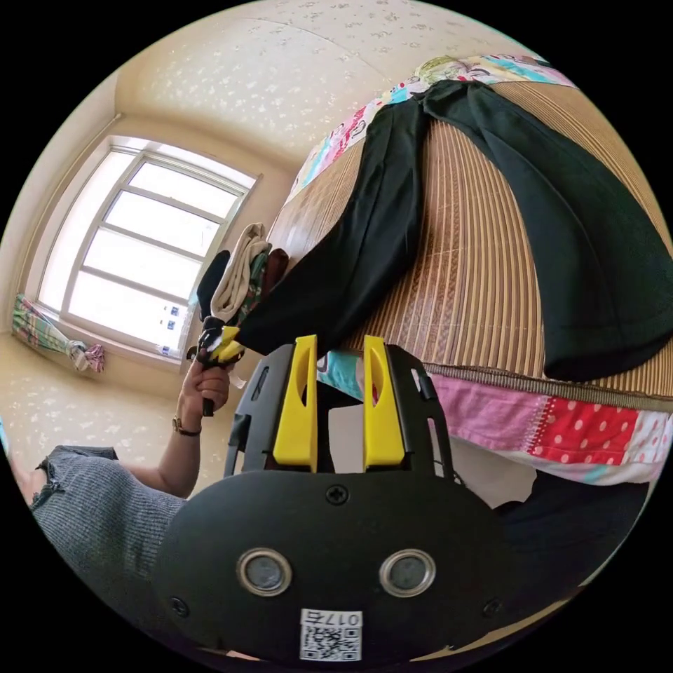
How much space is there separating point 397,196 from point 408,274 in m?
0.18

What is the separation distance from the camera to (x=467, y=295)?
175 millimetres

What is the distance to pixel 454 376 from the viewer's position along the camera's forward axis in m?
0.17

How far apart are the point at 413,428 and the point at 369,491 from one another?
31mm

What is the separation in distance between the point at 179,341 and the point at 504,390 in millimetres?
1896

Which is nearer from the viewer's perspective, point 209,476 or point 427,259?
point 427,259

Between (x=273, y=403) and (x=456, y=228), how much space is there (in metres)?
0.28

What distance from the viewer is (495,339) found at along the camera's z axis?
0.14 metres

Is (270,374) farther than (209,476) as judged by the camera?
No

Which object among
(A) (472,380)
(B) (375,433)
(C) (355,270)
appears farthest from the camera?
(C) (355,270)

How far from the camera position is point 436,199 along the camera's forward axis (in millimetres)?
234

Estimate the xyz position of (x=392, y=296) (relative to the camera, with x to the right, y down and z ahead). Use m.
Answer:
(0.077, -0.067, 0.263)

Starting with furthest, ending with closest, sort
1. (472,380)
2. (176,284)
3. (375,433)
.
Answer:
(176,284), (472,380), (375,433)

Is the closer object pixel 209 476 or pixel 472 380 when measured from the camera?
pixel 472 380

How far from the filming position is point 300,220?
71.9cm

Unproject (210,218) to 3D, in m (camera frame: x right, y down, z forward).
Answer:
(-1.142, -1.134, 1.348)

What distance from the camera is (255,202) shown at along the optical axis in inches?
54.67

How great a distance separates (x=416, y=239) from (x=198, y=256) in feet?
6.06

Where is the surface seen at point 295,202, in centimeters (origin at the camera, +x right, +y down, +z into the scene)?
(-23.1, -78.7, 91.7)

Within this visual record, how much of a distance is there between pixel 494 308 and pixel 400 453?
17.1 centimetres

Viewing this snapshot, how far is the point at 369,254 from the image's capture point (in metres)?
0.30

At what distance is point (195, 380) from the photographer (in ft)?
0.93

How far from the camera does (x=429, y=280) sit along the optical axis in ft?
0.72
